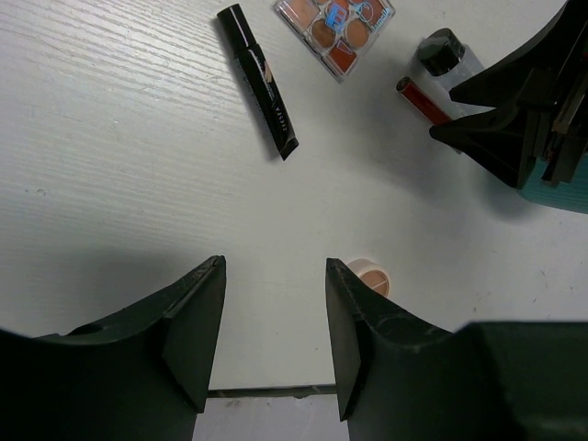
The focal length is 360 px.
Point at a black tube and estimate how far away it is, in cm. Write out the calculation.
Pixel: (250, 57)
Opposite edges: (251, 85), (272, 76)
Apparent size = √((272 − 251)² + (85 − 76)²) = 23 px
True size ≈ 1.5 cm
Distance from the camera = focal length × true size / apparent size = 360 × 1.5 / 23 = 23.5 cm
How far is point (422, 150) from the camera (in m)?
0.321
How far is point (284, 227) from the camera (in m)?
0.279
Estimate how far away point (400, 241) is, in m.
0.335
